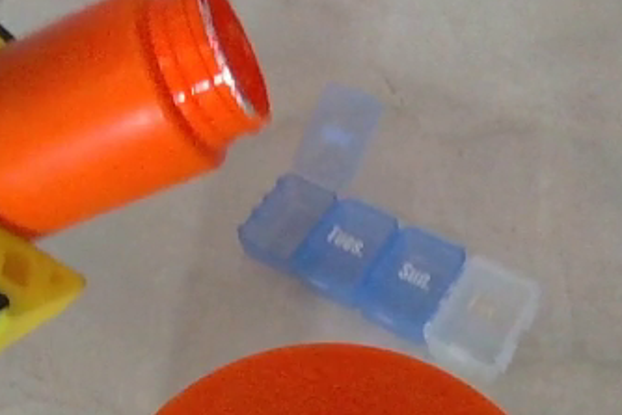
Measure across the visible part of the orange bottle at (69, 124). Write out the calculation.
True size ≈ 4.8 cm
Edge pixels: (29, 36), (108, 209)
Size in the image = sqrt((108 - 29)^2 + (209 - 36)^2) = 190 px
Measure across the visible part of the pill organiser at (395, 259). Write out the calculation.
True size ≈ 12.2 cm
Edge pixels: (293, 166), (538, 305)
Size in the image = sqrt((538 - 293)^2 + (305 - 166)^2) = 282 px
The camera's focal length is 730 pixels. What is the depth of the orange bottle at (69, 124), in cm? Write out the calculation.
Distance from the camera = focal length * true size / size in the image = 730 * 4.8 / 190 = 18.4 cm
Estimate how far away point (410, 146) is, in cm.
33.6
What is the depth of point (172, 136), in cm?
17.6
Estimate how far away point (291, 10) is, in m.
0.405
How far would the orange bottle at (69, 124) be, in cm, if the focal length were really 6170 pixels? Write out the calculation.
Distance from the camera = focal length * true size / size in the image = 6170 * 4.8 / 190 = 155.9 cm
